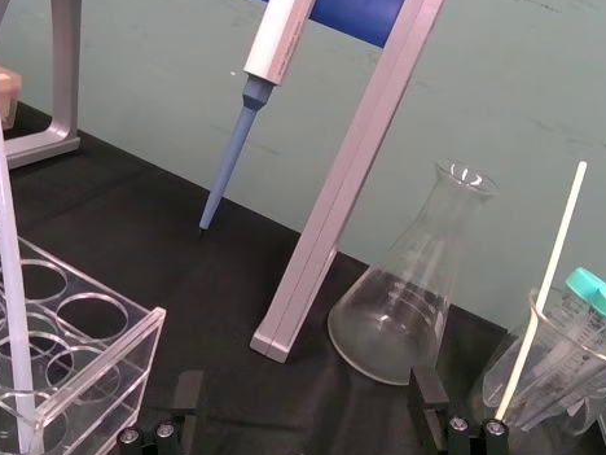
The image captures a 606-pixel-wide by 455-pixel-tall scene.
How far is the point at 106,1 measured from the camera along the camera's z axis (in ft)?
2.483

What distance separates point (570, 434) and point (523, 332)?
70mm

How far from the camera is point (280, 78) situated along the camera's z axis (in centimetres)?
29.9

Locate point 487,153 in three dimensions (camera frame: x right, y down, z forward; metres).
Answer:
(0.241, -0.097, 0.678)

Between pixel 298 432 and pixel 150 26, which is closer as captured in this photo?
pixel 298 432

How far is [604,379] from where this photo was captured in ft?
1.015

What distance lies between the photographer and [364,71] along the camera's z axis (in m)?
0.683

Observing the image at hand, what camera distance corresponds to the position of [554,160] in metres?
0.657

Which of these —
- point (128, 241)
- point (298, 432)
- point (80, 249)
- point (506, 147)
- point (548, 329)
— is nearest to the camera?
point (298, 432)

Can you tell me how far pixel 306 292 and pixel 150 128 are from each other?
58.1cm

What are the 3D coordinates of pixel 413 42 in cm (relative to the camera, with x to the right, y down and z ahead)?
(6.4, -10.8, 29.7)

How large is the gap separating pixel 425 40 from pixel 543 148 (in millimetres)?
428

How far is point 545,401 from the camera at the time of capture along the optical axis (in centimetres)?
32.9

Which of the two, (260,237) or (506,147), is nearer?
(260,237)

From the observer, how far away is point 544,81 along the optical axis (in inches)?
24.79

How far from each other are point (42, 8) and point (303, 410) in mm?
796

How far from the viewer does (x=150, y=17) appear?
0.745 metres

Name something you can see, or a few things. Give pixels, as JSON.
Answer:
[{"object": "rod", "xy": [4, 237]}]
